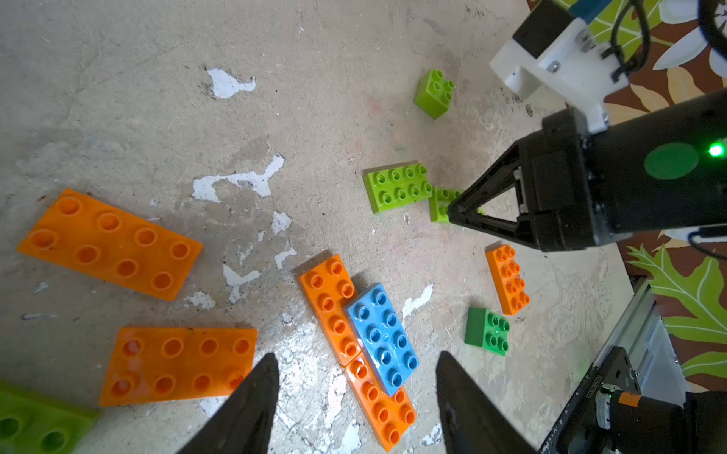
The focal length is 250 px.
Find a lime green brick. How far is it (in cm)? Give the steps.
Pixel: (432, 98)
Edge pixels: (422, 109), (446, 79)
Size in pixels = √((446 − 422)² + (109 − 79)²) = 38 px
Physical size ≈ 3.7 cm
Depth = focal length × physical size / size in pixels = 250 × 3.7 / 38 = 24.3 cm
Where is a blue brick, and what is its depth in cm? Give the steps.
Pixel: (384, 342)
Edge pixels: (361, 293), (404, 382)
Size in pixels = √((404 − 361)² + (382 − 293)²) = 99 px
Physical size ≈ 6.4 cm
Depth = focal length × physical size / size in pixels = 250 × 6.4 / 99 = 16.2 cm
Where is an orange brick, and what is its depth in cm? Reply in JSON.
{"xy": [87, 237], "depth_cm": 12.2}
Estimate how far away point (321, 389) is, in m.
0.171
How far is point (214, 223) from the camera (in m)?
0.158
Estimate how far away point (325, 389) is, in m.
0.172
